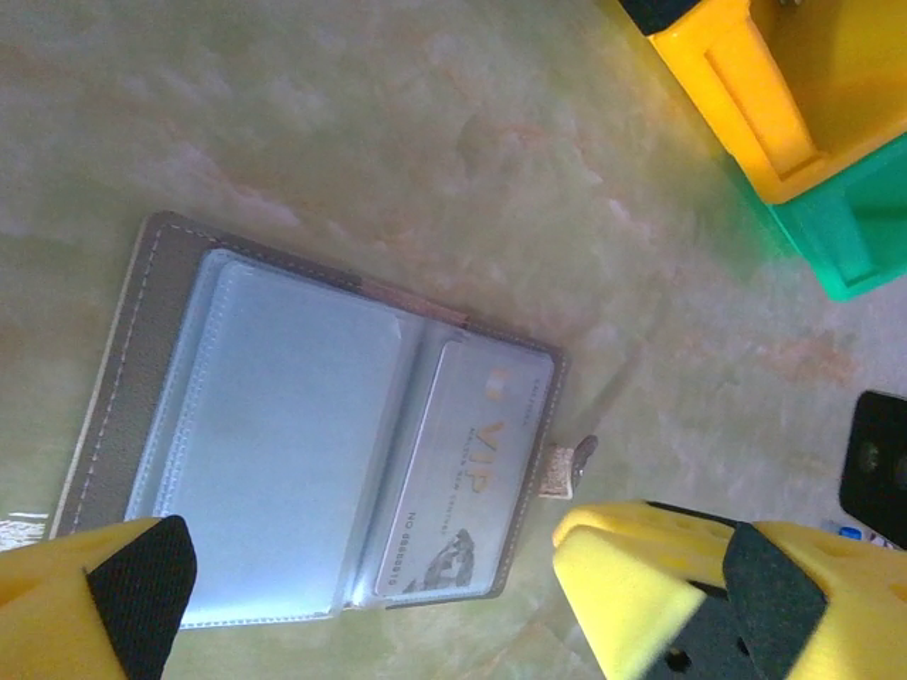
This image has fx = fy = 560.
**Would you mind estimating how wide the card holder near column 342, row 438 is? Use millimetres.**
I'd estimate 101 millimetres.

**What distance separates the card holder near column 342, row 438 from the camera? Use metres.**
Estimated at 0.160 metres.

